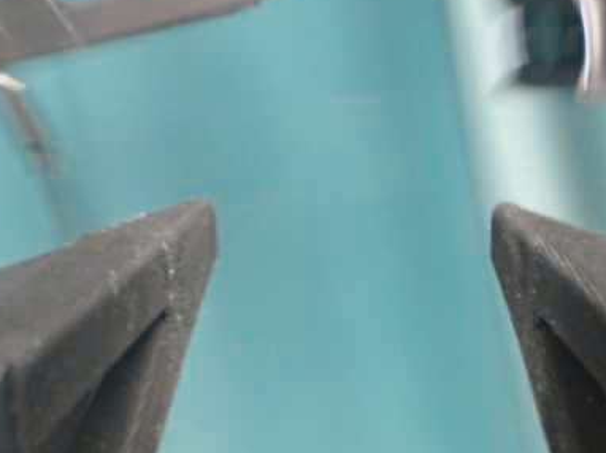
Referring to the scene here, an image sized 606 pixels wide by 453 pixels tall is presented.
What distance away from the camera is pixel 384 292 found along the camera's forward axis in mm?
485

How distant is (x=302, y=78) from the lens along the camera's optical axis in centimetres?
45.9

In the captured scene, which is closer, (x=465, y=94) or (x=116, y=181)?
(x=116, y=181)

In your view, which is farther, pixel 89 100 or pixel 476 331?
pixel 476 331

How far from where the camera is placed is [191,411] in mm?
409

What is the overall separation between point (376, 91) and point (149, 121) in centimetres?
12.9

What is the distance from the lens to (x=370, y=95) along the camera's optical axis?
1.597 ft

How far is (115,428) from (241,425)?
307 mm

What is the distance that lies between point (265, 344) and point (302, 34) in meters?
0.139

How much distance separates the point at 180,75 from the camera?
0.416m

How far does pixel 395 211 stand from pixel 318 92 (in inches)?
2.79

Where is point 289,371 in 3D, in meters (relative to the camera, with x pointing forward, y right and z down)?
(0.443, -0.006, 0.062)

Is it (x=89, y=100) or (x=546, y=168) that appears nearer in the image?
(x=89, y=100)

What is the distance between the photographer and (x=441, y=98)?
20.48 inches

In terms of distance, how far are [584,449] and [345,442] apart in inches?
13.76

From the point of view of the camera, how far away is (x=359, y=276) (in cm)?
47.4

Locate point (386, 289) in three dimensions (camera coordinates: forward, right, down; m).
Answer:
(0.486, 0.039, 0.030)

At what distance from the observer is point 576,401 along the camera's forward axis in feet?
0.404

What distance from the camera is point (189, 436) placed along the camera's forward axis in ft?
1.339

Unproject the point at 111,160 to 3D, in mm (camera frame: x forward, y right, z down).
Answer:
(394, -72, -25)

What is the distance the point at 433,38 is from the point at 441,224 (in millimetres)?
95
